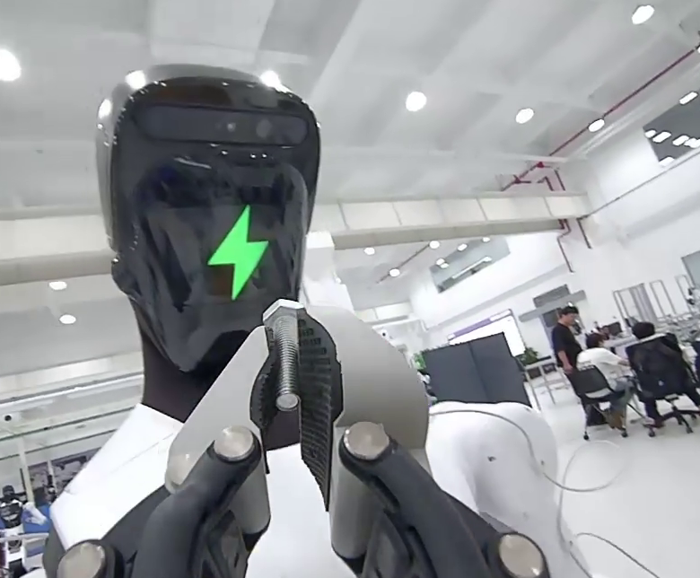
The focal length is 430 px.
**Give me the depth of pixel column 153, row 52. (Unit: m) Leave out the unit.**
3.43

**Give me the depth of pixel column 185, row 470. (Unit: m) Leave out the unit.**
0.08

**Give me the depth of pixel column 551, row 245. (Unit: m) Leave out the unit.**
7.14

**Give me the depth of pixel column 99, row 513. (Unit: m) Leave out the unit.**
0.24

